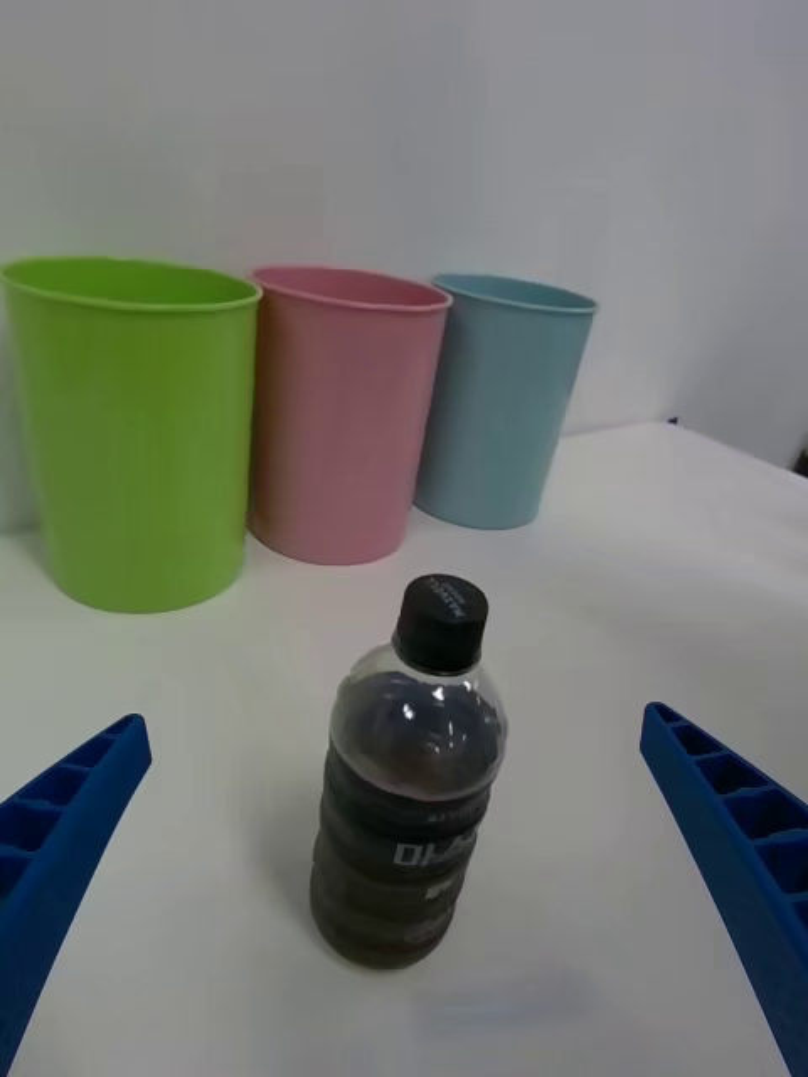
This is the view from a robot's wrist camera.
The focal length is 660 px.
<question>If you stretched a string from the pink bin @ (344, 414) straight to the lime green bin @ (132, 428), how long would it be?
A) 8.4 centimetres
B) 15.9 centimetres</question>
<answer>B</answer>
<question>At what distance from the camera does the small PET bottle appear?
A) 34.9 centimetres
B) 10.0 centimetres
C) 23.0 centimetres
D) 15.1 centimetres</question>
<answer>C</answer>
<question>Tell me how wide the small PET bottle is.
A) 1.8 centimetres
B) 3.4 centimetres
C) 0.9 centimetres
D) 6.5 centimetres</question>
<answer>D</answer>
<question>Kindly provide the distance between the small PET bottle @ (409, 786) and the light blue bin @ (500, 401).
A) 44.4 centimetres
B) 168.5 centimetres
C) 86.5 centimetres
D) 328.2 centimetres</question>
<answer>A</answer>
